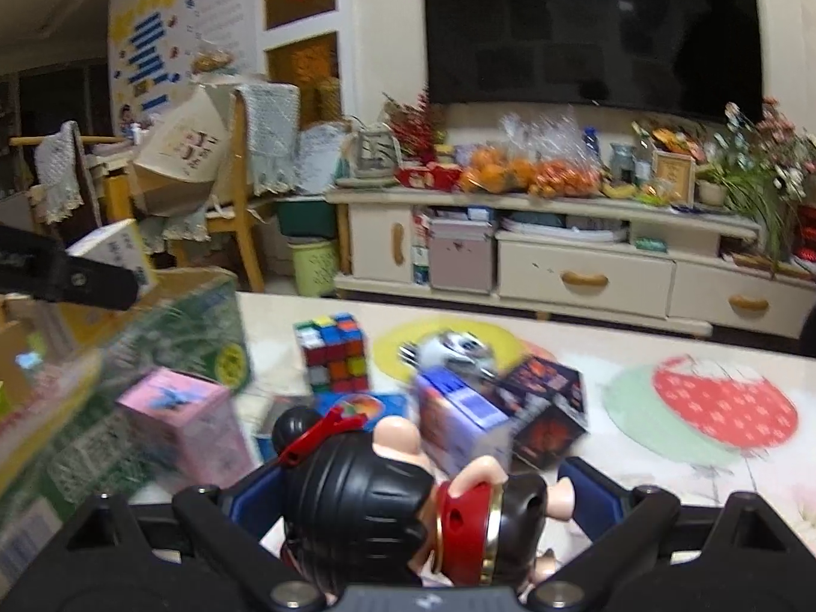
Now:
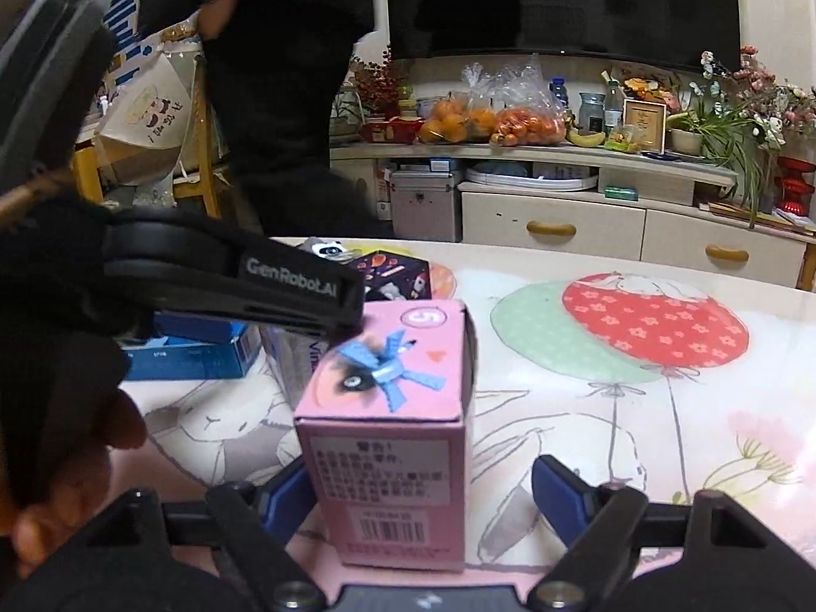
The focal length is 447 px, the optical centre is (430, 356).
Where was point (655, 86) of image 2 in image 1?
[682, 137]
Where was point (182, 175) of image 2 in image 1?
[215, 209]
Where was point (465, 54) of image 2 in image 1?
[501, 102]
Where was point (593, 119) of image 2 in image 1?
[624, 170]
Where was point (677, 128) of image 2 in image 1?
[703, 179]
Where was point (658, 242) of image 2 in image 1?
[686, 294]
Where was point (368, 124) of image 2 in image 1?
[406, 169]
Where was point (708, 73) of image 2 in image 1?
[733, 125]
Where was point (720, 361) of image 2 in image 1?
[779, 440]
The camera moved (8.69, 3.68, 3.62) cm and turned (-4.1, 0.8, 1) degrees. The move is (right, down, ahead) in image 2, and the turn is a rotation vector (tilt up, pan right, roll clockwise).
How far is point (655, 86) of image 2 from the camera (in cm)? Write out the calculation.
Same point in image 1: (682, 137)
Lens distortion: too large to triangulate
Depth by eye ≈ 105.5 cm
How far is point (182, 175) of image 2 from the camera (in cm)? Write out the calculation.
Same point in image 1: (215, 209)
Lens distortion: too large to triangulate
Depth by eye ≈ 133.3 cm
